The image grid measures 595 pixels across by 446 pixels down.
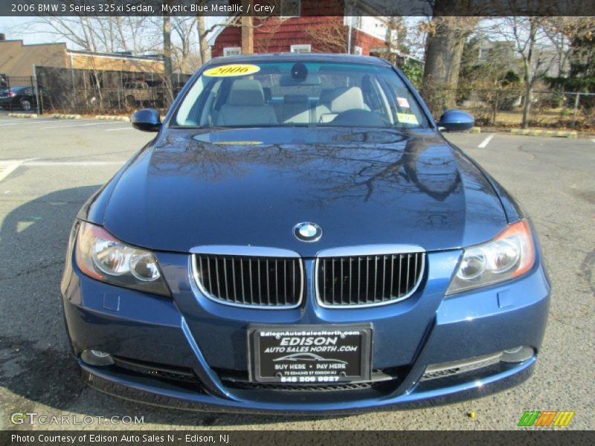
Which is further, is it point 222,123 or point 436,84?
point 436,84

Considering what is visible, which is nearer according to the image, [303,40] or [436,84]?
[436,84]

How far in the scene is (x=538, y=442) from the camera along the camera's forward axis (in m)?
1.97

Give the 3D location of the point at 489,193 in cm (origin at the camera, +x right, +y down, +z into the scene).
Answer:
(85, -13, 214)

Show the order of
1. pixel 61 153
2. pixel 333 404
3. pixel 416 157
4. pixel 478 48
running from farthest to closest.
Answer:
1. pixel 478 48
2. pixel 61 153
3. pixel 416 157
4. pixel 333 404

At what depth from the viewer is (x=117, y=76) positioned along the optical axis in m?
23.5

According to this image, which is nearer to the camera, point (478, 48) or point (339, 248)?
point (339, 248)

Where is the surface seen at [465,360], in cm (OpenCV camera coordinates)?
(63, 51, 180)

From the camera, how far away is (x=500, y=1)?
15.7 metres

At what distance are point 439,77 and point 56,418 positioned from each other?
17.9m

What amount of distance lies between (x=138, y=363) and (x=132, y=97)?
23733mm

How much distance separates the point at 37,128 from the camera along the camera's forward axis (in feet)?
51.3

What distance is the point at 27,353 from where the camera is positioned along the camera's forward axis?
2568mm

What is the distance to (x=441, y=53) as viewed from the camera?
17719 millimetres

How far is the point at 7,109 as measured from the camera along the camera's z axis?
2625 centimetres

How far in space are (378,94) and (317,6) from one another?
22710 millimetres

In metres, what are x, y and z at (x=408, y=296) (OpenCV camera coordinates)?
(0.40, 0.27, 1.75)

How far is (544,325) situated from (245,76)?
2.54m

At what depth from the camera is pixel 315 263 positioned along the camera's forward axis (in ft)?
5.66

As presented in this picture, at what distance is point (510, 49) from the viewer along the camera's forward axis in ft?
65.7

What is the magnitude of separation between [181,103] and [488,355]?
8.38 feet

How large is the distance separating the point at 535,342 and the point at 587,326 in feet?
4.14

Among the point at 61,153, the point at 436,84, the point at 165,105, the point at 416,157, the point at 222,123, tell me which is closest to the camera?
the point at 416,157
